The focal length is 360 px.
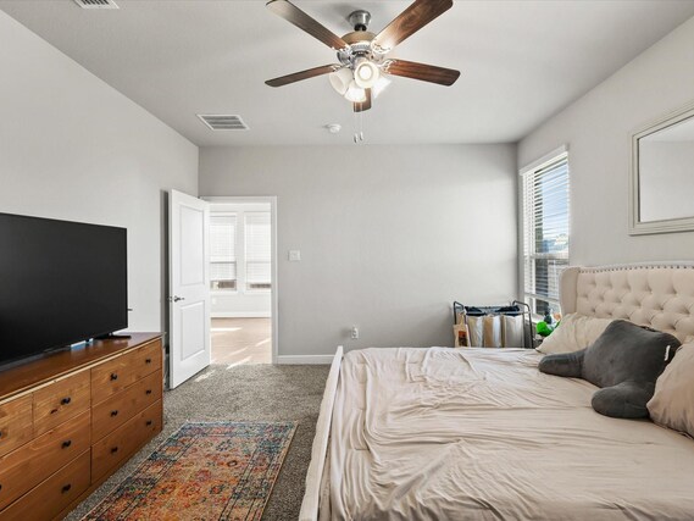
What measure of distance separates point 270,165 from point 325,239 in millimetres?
1124

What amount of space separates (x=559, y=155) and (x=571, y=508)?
3.18 metres

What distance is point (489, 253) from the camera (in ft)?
14.1

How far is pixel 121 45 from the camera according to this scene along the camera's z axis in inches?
93.6

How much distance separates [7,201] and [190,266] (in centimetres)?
198

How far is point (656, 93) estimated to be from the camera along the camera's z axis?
2.24m

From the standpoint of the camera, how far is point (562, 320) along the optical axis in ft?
9.33

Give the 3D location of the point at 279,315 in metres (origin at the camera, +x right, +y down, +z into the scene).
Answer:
(-0.80, 0.66, 4.43)

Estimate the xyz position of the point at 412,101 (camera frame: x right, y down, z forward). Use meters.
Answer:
(0.58, -1.40, 3.18)

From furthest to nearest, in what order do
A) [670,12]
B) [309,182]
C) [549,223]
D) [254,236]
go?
[254,236], [309,182], [549,223], [670,12]

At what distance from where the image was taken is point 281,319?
4430 millimetres

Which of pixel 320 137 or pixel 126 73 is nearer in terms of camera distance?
pixel 126 73

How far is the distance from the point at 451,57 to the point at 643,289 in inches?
78.1

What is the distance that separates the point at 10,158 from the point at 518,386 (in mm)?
3131

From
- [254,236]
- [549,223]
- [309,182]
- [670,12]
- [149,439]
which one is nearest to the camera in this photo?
[670,12]

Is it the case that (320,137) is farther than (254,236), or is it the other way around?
(254,236)

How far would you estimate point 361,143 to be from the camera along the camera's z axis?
4.38 m

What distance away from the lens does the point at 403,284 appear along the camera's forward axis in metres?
4.37

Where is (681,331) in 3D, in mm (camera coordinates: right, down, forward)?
(1865, 394, 1952)

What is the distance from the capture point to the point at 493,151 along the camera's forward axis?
14.2 ft

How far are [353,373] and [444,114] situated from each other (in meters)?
2.57

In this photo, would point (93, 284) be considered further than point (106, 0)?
Yes

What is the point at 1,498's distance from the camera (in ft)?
4.96
